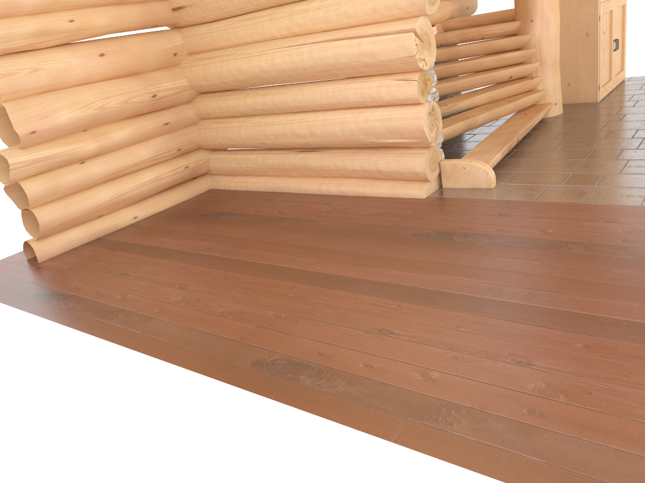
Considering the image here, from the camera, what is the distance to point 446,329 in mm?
3180

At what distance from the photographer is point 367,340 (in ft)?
10.5

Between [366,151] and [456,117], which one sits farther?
[456,117]

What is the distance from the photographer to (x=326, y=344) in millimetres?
3248

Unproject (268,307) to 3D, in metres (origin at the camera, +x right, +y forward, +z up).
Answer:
(-0.37, 3.82, -0.45)

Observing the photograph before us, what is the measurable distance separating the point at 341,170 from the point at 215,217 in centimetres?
144

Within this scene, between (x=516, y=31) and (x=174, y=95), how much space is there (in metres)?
4.56

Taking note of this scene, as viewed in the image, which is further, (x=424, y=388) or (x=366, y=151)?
(x=366, y=151)

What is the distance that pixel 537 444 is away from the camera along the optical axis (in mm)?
2267

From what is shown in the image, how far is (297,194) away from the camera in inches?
248

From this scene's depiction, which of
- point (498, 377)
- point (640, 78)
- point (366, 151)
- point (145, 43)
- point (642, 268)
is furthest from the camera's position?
point (640, 78)

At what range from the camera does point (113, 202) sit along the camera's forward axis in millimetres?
6125

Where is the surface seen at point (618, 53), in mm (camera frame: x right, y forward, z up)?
(4669, 8819, 2979)

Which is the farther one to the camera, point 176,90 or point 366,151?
point 176,90

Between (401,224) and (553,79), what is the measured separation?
4.15 meters

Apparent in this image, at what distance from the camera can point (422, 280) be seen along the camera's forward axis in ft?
12.4

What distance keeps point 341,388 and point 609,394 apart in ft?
4.04

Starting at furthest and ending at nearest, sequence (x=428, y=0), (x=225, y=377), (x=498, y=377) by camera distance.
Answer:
(x=428, y=0), (x=225, y=377), (x=498, y=377)

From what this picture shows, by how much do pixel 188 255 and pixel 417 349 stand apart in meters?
2.68

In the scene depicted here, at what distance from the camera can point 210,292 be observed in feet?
13.9

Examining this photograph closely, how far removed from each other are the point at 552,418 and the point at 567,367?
383 mm

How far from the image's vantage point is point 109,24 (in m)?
5.95

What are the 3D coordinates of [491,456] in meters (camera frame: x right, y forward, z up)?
(0.68, 2.26, -0.87)
